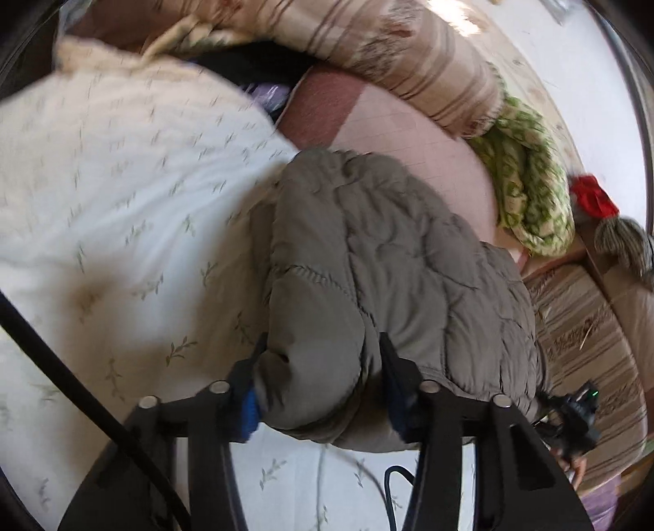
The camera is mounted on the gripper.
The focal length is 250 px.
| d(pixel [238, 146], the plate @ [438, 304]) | Can't see any plate |
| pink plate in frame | False |
